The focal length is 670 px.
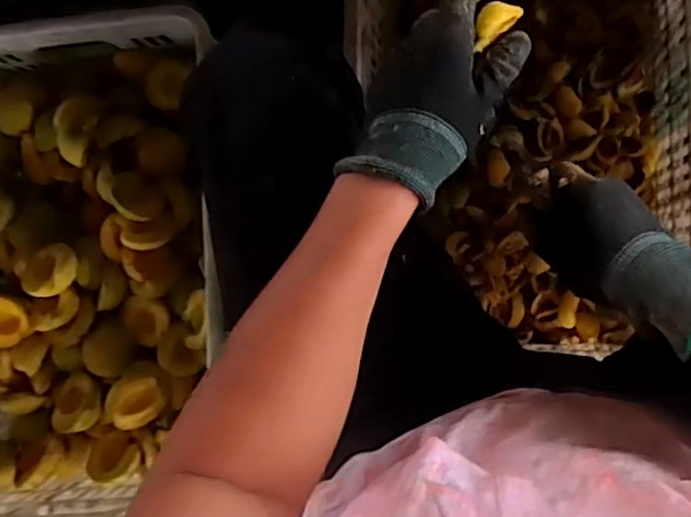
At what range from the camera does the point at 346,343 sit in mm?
398

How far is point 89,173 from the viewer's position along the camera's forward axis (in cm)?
76.3

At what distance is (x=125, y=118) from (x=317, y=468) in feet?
1.68

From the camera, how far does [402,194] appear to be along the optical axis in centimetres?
37.9

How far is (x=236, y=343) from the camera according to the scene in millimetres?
384

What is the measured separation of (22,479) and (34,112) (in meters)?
0.41

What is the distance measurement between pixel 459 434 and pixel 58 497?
56.0 centimetres

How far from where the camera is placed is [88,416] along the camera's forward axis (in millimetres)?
808

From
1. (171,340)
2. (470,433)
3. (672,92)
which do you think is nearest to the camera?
(470,433)

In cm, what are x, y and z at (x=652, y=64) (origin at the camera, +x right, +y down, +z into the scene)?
(37.4, -23.6, 76.1)

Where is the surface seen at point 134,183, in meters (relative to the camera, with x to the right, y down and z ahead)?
(-0.224, -0.084, 0.749)

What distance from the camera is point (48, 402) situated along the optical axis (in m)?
0.85

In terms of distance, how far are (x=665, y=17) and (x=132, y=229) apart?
621mm

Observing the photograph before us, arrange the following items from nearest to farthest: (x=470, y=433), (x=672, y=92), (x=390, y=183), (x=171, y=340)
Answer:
1. (x=390, y=183)
2. (x=470, y=433)
3. (x=672, y=92)
4. (x=171, y=340)

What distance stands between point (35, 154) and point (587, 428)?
683 mm

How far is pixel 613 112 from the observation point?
0.75m

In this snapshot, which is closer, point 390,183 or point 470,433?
point 390,183

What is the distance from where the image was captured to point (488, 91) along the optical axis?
40.0cm

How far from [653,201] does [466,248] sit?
229 mm

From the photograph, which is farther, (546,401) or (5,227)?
(5,227)

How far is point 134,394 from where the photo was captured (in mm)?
759

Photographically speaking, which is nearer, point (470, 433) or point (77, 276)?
point (470, 433)

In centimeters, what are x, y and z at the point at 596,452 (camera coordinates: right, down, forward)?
(14.5, 11.0, 38.5)
